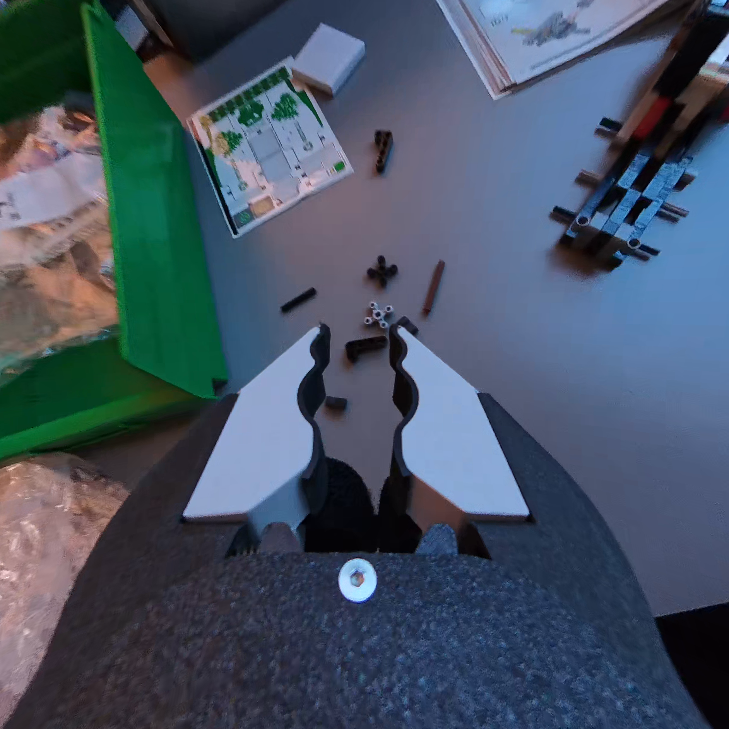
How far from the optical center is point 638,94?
8.87 inches

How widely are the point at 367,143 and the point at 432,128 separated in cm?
5.3

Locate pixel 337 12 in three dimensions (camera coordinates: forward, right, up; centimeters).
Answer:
(28.8, -2.5, 32.7)

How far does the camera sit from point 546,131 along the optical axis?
234 millimetres

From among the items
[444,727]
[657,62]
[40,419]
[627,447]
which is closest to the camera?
[444,727]

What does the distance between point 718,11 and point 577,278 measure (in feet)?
0.432

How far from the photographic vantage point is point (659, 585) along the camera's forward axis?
17.9cm

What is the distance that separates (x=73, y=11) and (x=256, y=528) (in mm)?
371

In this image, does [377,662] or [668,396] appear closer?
[377,662]

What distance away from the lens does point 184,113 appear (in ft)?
1.000

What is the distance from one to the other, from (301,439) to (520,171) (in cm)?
26.0

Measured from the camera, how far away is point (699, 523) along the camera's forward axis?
0.181 meters

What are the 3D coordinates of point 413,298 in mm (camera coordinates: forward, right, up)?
(233, 36, 49)

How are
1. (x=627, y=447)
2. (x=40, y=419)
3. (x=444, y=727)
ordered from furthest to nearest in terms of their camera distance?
(x=40, y=419) → (x=627, y=447) → (x=444, y=727)

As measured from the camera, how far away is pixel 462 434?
3.22 inches

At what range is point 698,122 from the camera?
0.196m

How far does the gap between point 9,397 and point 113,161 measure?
0.759 feet

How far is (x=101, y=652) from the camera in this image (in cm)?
4.3

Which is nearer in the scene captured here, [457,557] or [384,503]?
[457,557]

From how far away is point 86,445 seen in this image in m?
0.240

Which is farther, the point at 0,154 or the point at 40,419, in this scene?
the point at 40,419

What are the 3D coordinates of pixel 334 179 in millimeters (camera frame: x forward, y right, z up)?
(261, -25, 156)

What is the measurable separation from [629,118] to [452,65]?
141 mm
